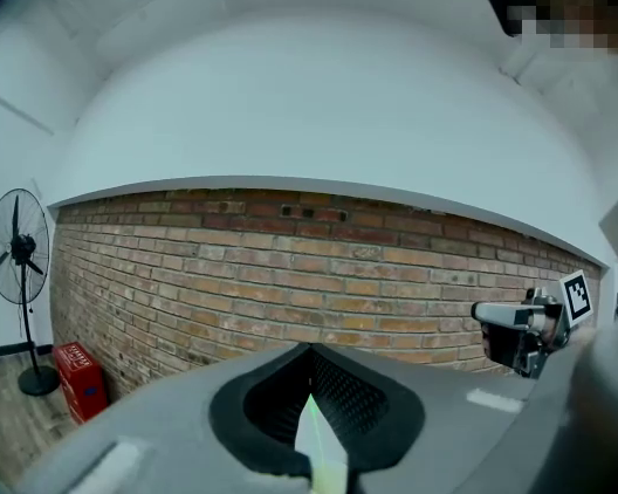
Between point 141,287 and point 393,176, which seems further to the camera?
point 141,287

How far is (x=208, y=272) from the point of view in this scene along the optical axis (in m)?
0.584

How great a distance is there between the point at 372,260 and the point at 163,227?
843 millimetres

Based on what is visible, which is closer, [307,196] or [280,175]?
[280,175]

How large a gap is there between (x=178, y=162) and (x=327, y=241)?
59.3 centimetres

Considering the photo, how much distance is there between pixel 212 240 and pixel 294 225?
0.309 metres

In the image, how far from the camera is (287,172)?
476mm

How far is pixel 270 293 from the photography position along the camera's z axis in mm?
563

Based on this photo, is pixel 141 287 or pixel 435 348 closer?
pixel 435 348

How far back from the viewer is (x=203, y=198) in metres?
0.632

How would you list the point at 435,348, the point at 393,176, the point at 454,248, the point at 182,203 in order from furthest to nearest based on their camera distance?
the point at 182,203, the point at 454,248, the point at 435,348, the point at 393,176

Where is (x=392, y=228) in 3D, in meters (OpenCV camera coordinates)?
(0.289, -0.065, 0.582)

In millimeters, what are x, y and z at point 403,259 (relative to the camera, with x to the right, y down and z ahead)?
(322, 39, 564)

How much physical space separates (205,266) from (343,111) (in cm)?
71.8

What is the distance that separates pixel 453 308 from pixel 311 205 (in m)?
0.643

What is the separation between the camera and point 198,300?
22.37 inches

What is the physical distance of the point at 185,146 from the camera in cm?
51.7

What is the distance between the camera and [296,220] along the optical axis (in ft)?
1.967

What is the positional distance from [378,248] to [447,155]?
1.312ft

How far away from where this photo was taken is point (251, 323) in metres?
0.548

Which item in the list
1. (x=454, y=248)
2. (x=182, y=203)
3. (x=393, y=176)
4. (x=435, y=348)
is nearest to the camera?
(x=393, y=176)

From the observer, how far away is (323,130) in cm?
49.6

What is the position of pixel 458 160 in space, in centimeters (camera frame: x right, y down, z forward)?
(49.8, -29.7, 46.6)
